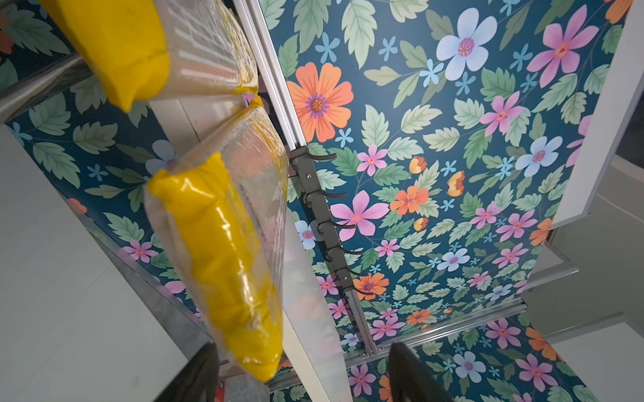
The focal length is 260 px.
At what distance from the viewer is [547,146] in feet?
1.804

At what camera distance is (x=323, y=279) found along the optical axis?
26.98 inches

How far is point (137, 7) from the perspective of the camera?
2.83 inches

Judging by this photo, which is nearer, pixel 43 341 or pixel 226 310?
pixel 226 310

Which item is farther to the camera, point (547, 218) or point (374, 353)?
point (374, 353)

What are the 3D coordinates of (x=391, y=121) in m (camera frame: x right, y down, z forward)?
(0.119, -0.130, 0.466)

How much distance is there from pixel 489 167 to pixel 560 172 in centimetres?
17.6

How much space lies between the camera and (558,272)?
100.1 cm

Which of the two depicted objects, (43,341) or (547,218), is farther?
(547,218)

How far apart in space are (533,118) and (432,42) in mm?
260

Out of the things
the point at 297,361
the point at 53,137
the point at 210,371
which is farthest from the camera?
the point at 53,137

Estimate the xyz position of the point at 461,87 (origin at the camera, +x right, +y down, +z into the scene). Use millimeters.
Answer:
(231, -177, 454)

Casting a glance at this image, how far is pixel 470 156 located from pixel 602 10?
0.815 ft

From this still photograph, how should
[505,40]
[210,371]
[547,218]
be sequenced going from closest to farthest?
[210,371], [505,40], [547,218]

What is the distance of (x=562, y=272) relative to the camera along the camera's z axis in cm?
100.1

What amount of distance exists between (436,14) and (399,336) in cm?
89.7

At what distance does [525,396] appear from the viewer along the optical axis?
758 mm

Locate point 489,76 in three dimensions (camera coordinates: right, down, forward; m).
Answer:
(0.275, -0.192, 0.452)

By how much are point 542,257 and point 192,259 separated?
1.341m

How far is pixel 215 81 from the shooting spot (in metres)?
0.140

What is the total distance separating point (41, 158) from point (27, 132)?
0.127ft

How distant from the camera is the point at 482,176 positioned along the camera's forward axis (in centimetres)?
56.7

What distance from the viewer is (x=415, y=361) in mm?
82
